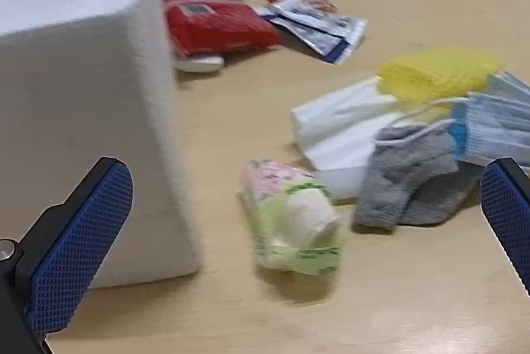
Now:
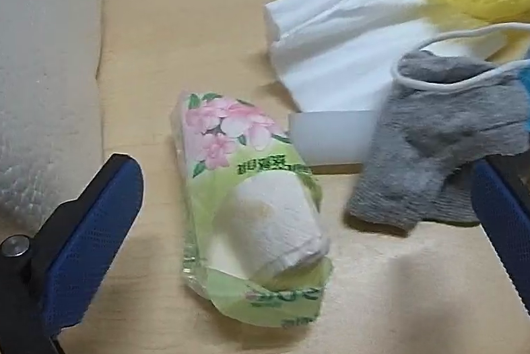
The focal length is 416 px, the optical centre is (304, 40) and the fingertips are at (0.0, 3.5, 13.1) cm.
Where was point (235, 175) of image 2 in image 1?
[285, 196]
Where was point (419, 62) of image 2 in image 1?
[388, 131]
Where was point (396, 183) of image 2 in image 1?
[379, 199]
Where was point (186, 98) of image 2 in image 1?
[250, 163]
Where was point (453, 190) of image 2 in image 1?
[417, 203]
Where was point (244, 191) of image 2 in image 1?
[291, 202]
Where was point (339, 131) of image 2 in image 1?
[344, 179]
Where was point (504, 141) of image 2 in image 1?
[440, 166]
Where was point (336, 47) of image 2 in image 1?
[340, 133]
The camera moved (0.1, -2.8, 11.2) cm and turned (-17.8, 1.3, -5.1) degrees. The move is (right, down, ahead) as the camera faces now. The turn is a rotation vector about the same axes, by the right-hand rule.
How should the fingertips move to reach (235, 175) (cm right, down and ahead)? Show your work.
Same point in image 1: (285, 196)
Lens distortion: small
Corrected for the turn = (285, 196) rotated by (17.8, -1.3, 5.1) degrees = (270, 58)
Disparity in y = 58 - 175 = -117 px
Pixels from centre = 58 - 40 = 18 px
Depth = (focal length * move down - pixels from centre * move ahead) / disparity = (416 * (-2.8) - 18 * 11.2) / (-117) = (-1164.8 - 201.6) / (-117) = -1366.4 / (-117) = 11.7 cm
Right of the camera ~ -2.0 cm
Down from the camera ~ 4.0 cm
Offset = (right, down, depth) - fingertips = (-2.0, 4.0, 11.7) - (0.0, 3.5, 13.1) = (-2.0, 0.5, -1.4) cm
Between the fingers? maybe
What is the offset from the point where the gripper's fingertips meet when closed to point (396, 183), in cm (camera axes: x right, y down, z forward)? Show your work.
Same point in image 1: (379, 199)
Lens distortion: noticeable, but triangulation still works here
Corrected for the turn = (379, 199) rotated by (17.8, -1.3, 5.1) degrees = (357, 68)
Disparity in y = 68 - 183 = -115 px
Pixels from centre = 68 - 40 = 28 px
Depth = (focal length * move down - pixels from centre * move ahead) / disparity = (416 * (-2.8) - 28 * 11.2) / (-115) = (-1164.8 - 313.6) / (-115) = -1478.4 / (-115) = 12.9 cm
Right of the camera ~ 3.0 cm
Down from the camera ~ 4.7 cm
Offset = (right, down, depth) - fingertips = (3.0, 4.7, 12.9) - (0.0, 3.5, 13.1) = (3.0, 1.2, -0.2) cm
Between the fingers? maybe
